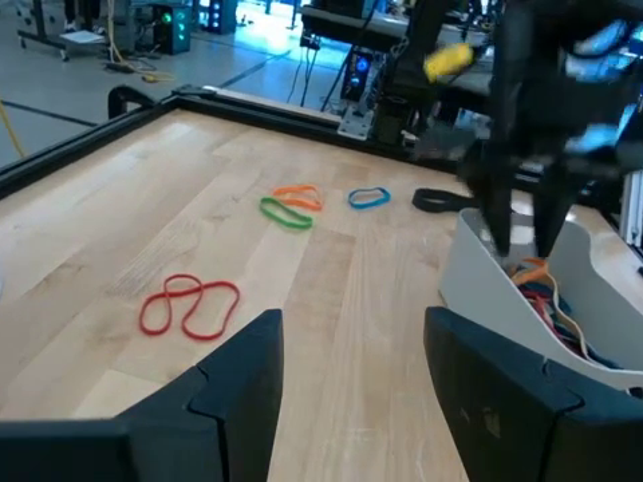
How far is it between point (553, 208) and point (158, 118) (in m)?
0.570

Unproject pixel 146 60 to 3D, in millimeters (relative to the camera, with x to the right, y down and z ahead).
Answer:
(-1536, -1580, 3766)

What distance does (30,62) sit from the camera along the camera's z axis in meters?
3.353

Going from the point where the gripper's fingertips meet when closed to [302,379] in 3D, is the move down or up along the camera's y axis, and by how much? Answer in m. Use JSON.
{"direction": "down", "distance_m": 0.076}

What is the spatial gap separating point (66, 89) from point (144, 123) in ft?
9.746

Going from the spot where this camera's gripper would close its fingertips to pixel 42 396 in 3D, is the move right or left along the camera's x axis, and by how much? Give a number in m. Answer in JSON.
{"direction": "left", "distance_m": 0.174}

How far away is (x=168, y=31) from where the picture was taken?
3.895 metres

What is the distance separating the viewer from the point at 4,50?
11.464ft

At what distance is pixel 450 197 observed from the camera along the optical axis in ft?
1.987

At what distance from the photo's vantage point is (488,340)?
0.084 metres

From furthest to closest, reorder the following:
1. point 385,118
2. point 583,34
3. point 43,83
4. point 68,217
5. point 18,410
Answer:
point 43,83
point 385,118
point 68,217
point 583,34
point 18,410

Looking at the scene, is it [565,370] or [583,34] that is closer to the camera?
[565,370]

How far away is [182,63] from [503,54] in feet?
13.093

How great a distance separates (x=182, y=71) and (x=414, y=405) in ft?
12.572

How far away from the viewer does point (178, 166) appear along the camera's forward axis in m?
0.545

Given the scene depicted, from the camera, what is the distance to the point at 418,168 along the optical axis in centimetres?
70.1

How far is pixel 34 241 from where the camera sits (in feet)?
1.212

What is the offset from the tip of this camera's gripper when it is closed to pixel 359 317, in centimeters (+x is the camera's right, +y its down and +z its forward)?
(2.4, 4.5, 25.9)

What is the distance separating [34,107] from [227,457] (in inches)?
127.52

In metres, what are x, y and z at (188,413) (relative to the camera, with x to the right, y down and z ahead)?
(-0.018, 0.023, 0.058)

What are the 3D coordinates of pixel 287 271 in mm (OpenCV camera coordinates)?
(-32, 28, 404)

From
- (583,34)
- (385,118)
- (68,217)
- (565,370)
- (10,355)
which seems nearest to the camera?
(565,370)

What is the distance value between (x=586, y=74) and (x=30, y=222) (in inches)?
18.56

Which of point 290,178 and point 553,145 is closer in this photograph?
point 553,145

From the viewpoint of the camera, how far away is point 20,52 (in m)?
3.543

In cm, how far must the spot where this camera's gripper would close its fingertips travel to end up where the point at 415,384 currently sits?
23.3

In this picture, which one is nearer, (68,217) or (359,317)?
(359,317)
